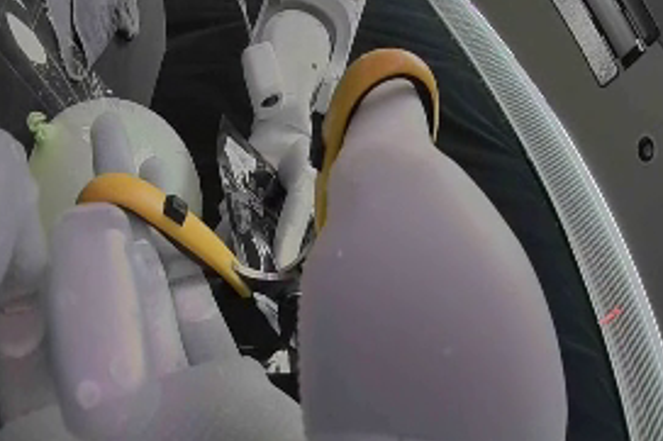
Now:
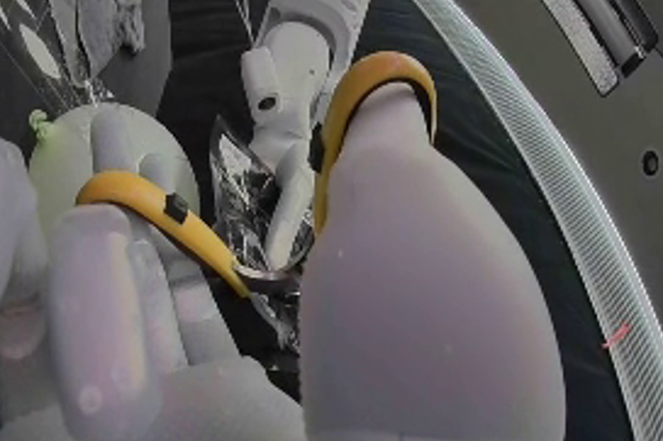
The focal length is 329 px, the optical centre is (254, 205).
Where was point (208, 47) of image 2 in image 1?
[201, 25]
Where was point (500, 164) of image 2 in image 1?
[496, 144]
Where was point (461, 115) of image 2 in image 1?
[458, 94]
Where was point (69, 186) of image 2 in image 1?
[69, 187]
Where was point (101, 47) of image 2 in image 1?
[95, 35]
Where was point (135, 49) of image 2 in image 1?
[130, 35]
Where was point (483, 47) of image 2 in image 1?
[480, 26]
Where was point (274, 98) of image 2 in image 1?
[277, 96]
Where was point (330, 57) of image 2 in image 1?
[330, 46]
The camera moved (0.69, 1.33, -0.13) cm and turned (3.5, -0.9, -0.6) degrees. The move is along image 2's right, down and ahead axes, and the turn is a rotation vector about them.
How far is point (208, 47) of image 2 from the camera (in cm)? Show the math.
Match in image 1: (201, 25)
Lens distortion: too large to triangulate
Depth by eye ≈ 148.1 cm
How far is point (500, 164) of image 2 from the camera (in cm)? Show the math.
Match in image 1: (496, 144)
Lens distortion: too large to triangulate
Depth by eye ≈ 131.6 cm
